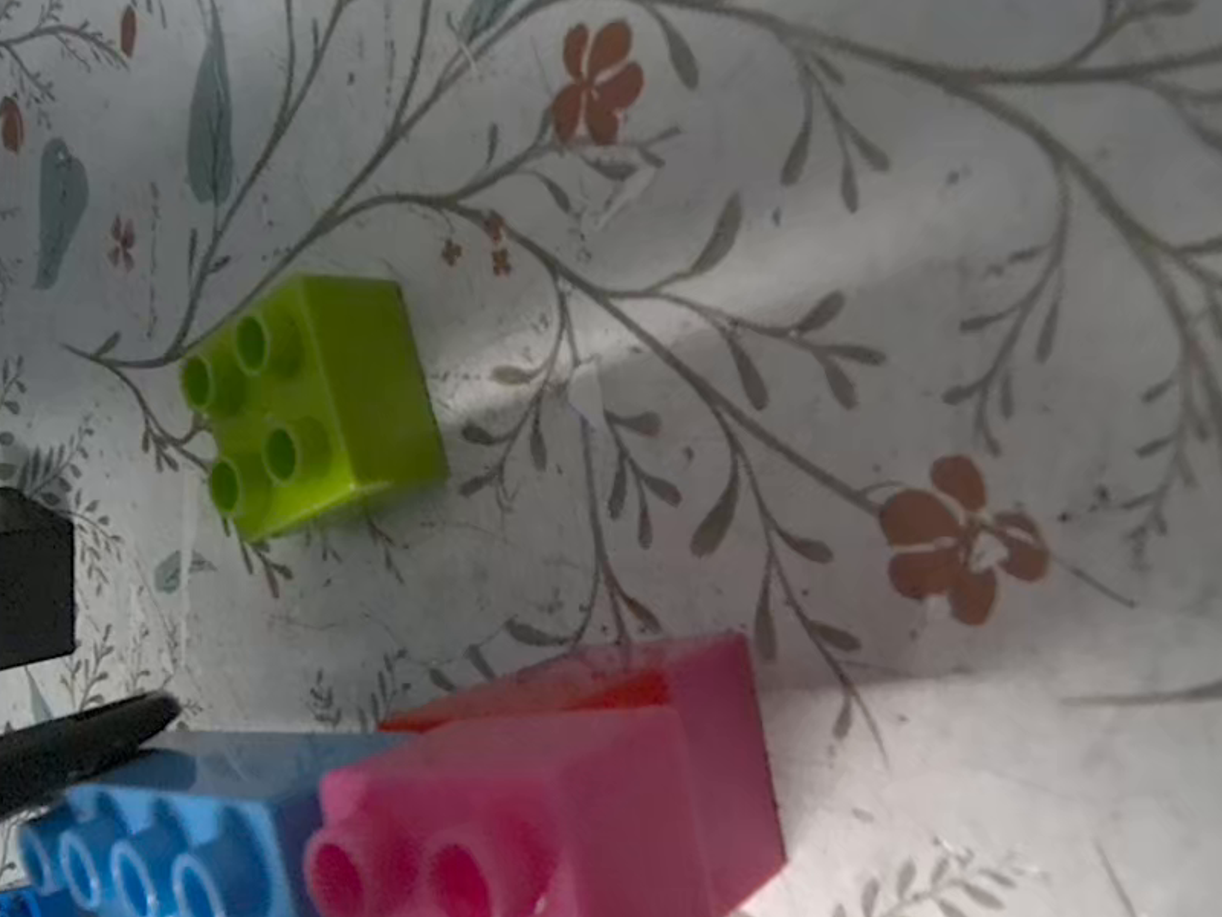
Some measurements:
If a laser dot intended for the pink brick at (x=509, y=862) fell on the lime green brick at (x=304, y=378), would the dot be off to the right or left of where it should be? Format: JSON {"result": "left"}
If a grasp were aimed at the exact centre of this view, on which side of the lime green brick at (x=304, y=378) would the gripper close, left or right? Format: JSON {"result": "right"}
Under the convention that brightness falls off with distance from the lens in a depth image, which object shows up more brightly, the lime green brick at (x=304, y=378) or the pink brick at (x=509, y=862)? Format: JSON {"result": "the pink brick"}
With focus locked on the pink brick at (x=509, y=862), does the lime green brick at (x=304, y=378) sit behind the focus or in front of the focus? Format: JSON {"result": "behind the focus"}
